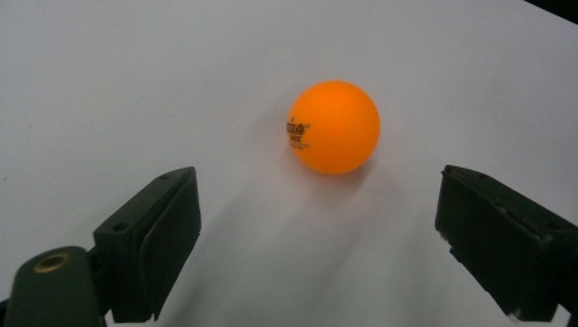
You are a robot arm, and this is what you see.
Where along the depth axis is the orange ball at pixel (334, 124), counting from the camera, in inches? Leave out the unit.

4.4

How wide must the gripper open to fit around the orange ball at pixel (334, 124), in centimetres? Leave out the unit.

3.7

